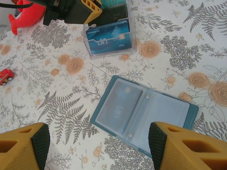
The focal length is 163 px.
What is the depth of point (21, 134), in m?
0.075
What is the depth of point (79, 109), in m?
0.332
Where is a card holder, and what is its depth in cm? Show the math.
Pixel: (143, 113)
Edge pixels: (132, 146), (153, 90)
Size in the image = √((153 − 132)² + (146 − 90)²) = 60 px
Actual size ≈ 10.2 cm
Distance from the camera = focal length × actual size / size in the image = 163 × 10.2 / 60 = 27.7 cm
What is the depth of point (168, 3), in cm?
36.6
